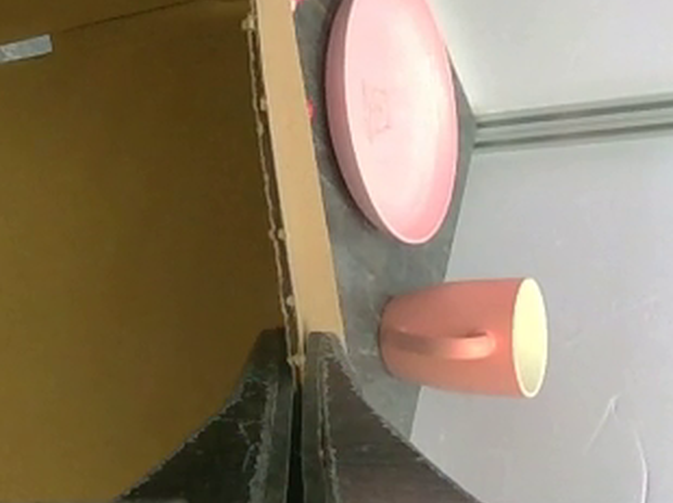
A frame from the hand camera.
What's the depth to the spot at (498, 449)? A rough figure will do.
I'd estimate 66 cm.
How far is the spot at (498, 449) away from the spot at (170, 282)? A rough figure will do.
Around 52 cm.
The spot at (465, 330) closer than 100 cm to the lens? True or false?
true
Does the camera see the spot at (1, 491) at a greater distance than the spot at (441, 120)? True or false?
false
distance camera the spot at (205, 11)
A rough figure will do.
Around 17 cm.
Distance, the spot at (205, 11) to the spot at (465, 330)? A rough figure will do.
That's roughly 42 cm.
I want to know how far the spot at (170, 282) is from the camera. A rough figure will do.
Somewhere near 19 cm.
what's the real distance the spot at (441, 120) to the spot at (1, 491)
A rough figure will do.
I'd say 52 cm.
